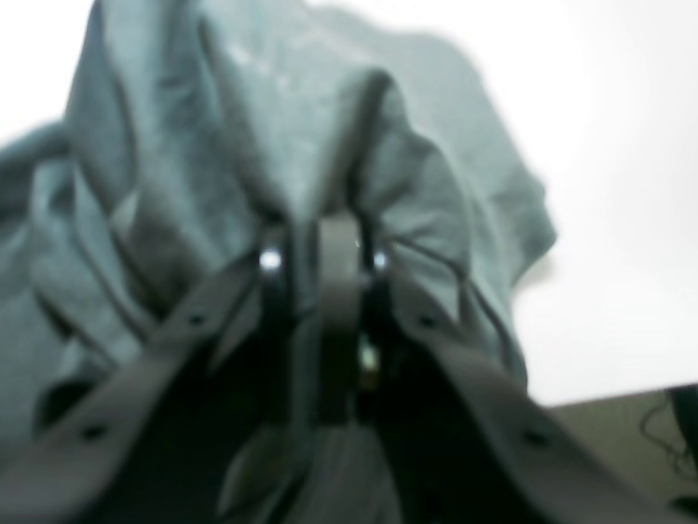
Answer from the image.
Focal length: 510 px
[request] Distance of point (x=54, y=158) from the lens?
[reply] 16.2 cm.
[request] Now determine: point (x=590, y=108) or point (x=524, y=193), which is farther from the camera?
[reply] Point (x=590, y=108).
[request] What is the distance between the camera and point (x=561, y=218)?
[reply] 21.5 cm.
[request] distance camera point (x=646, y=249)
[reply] 21.8 cm.
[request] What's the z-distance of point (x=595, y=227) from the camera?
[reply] 21.6 cm.
